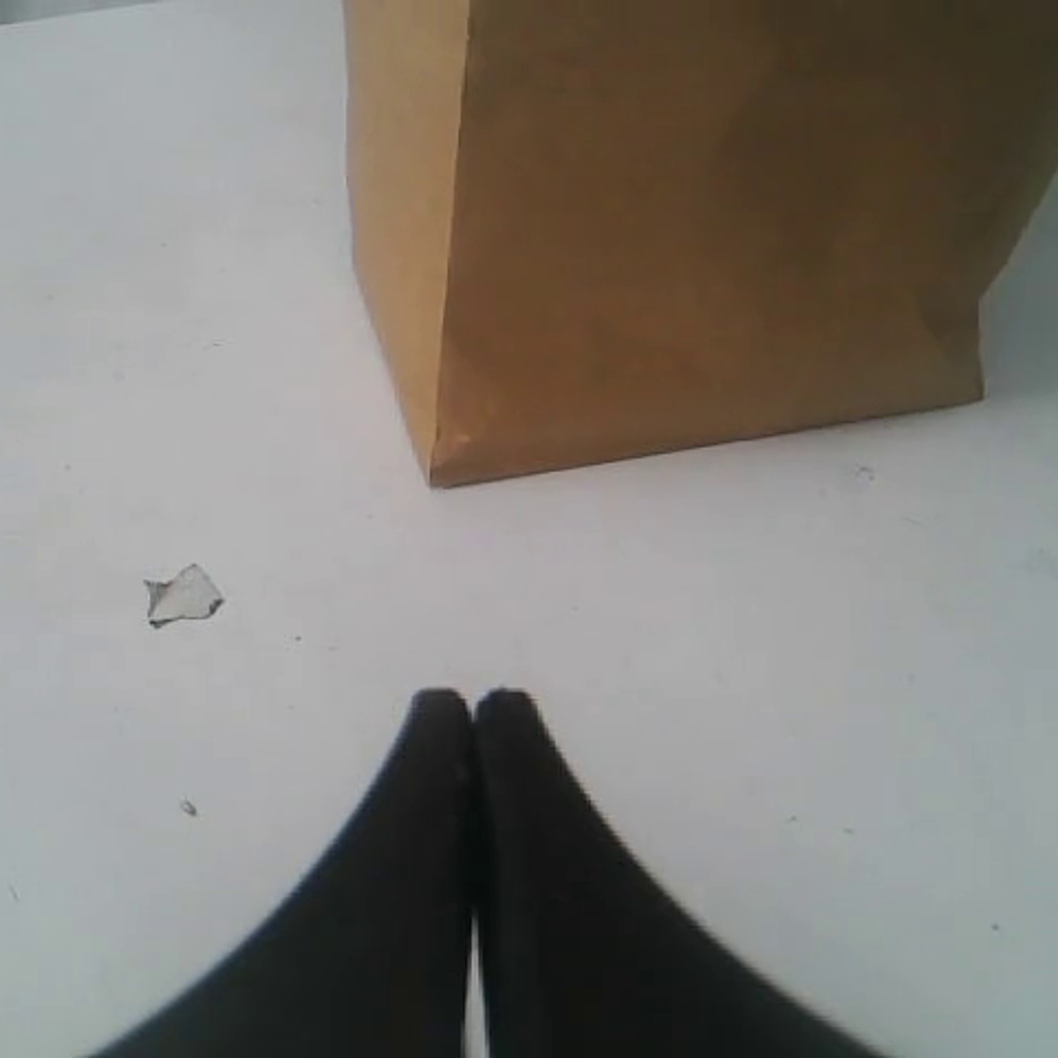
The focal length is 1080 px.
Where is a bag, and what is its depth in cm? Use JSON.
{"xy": [653, 225], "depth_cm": 29.8}
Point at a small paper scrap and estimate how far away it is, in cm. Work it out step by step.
Pixel: (188, 596)
Edges: (151, 600), (216, 588)
Span in the image = √((216 - 151)² + (600 - 588)²) = 66 px
Physical span ≈ 1.8 cm
Distance from the camera = focal length × physical span / span in the image = 1080 × 1.8 / 66 = 29.5 cm
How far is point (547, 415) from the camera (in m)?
0.334
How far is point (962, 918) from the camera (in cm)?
23.9
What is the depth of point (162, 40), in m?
0.620
